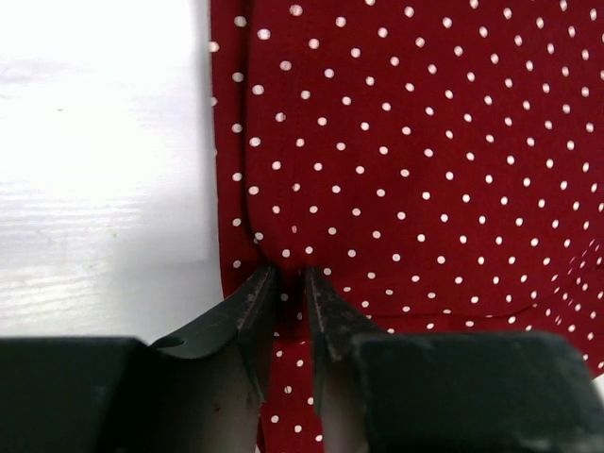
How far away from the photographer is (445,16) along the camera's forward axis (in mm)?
138

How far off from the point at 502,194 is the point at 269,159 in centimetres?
10.2

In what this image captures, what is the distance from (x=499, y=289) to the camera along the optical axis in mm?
169

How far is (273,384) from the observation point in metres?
0.154

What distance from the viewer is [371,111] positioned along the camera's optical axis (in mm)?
140

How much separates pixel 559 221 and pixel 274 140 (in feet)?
0.444

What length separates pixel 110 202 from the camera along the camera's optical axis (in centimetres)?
13.0

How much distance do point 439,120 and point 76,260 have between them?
0.480 feet

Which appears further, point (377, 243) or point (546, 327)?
point (546, 327)

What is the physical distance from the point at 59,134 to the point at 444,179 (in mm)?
141

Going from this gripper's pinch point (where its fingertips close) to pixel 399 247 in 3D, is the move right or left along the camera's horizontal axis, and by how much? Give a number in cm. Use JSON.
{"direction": "right", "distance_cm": 4.5}

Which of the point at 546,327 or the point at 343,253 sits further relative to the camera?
the point at 546,327

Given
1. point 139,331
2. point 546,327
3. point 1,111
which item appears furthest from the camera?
point 546,327

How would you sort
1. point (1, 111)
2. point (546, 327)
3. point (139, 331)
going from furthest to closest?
1. point (546, 327)
2. point (139, 331)
3. point (1, 111)

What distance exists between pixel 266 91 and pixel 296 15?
2.7cm

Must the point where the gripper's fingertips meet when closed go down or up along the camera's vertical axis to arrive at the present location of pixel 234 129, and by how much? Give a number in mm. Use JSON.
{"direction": "up", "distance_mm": 53}

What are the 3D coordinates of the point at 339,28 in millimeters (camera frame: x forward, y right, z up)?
(131, 12, 73)

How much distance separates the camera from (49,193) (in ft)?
0.404

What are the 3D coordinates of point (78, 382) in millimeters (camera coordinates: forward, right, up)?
(32, -20, -13)

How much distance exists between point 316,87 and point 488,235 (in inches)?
3.83

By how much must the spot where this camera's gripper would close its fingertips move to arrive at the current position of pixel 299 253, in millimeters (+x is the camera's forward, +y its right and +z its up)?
(-4, 4, 8)

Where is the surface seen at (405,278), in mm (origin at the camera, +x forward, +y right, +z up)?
(158, 43, -20)

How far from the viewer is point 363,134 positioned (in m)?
0.141

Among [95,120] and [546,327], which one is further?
[546,327]

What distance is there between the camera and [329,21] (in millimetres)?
130

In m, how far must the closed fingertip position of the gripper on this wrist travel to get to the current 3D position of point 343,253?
0.023

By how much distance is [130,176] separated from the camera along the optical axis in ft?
0.424
